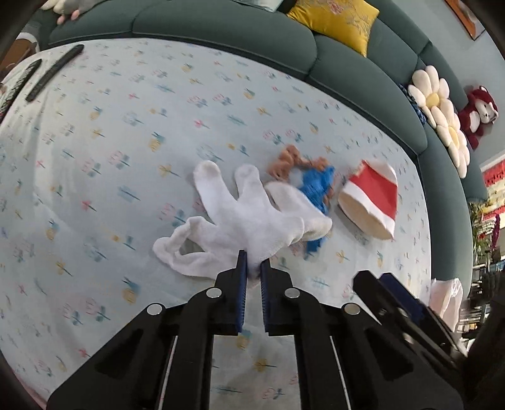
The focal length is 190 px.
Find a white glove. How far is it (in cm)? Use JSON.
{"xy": [249, 217], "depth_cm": 13.9}
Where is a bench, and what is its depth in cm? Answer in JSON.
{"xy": [94, 196], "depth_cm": 12.9}
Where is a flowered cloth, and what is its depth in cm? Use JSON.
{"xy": [110, 132], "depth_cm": 15.0}
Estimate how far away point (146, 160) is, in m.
0.16
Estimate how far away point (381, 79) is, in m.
0.59
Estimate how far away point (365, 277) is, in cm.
11.6
